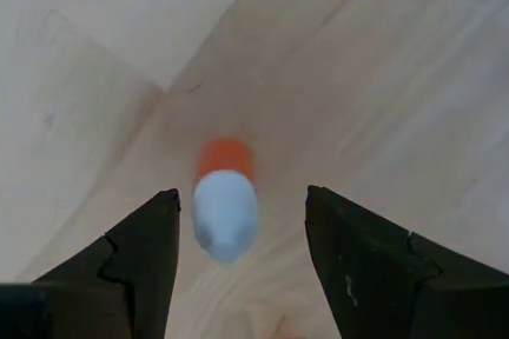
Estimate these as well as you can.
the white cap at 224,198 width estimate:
18 millimeters.
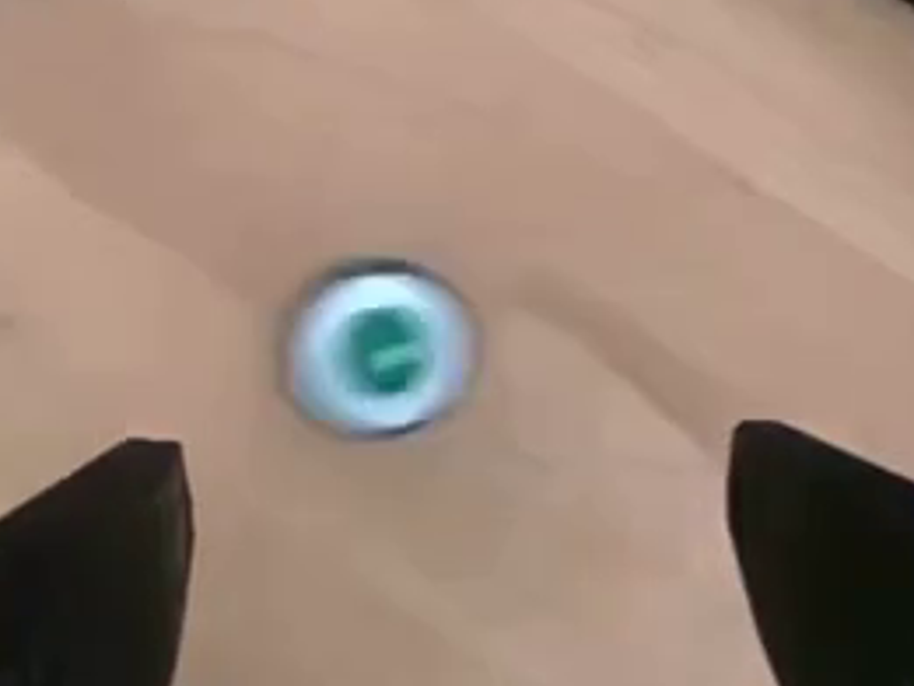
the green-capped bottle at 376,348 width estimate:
46 millimeters.
